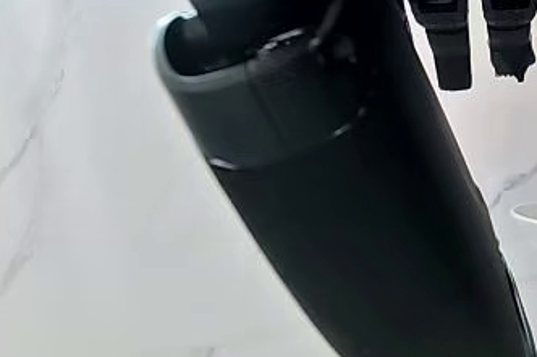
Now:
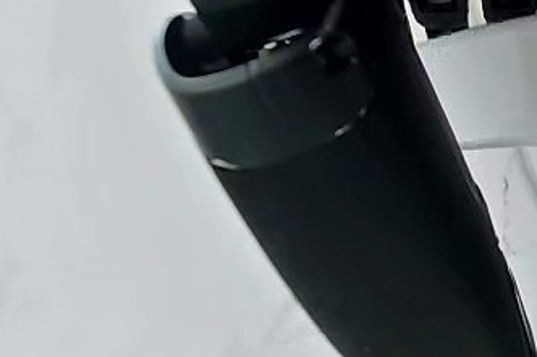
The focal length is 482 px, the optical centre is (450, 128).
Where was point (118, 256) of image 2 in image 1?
hidden
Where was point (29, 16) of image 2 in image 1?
hidden
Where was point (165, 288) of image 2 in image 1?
hidden
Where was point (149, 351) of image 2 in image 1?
hidden
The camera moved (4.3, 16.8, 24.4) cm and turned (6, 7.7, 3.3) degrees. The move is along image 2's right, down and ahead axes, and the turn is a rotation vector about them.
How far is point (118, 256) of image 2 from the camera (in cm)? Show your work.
Match in image 1: hidden, so can't triangulate
Depth by eye ≈ 49.8 cm
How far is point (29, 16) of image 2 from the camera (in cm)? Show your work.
Match in image 1: hidden, so can't triangulate
Depth by eye ≈ 50.2 cm
